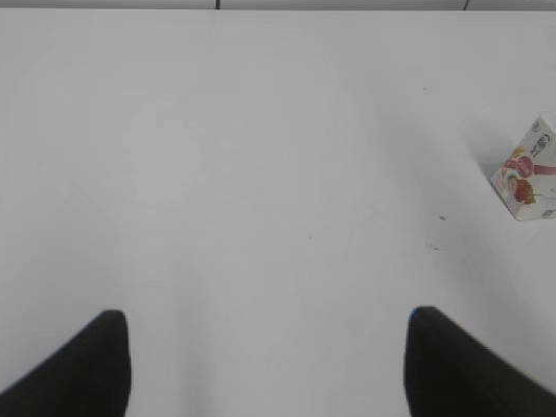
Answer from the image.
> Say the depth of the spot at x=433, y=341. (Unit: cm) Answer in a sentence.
By my estimate, the spot at x=433, y=341 is 10.4 centimetres from the camera.
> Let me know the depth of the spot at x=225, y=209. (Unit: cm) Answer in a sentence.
The z-distance from the camera to the spot at x=225, y=209 is 45.9 centimetres.
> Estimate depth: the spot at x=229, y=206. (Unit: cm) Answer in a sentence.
The distance between the camera and the spot at x=229, y=206 comes out to 46.1 centimetres.
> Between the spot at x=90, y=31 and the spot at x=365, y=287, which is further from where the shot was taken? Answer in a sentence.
Of the spot at x=365, y=287 and the spot at x=90, y=31, the one sitting further away is the spot at x=90, y=31.
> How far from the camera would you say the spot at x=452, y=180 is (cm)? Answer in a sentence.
From where the picture was taken, the spot at x=452, y=180 is about 51.9 centimetres away.
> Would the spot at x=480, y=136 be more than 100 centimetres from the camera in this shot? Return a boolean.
false
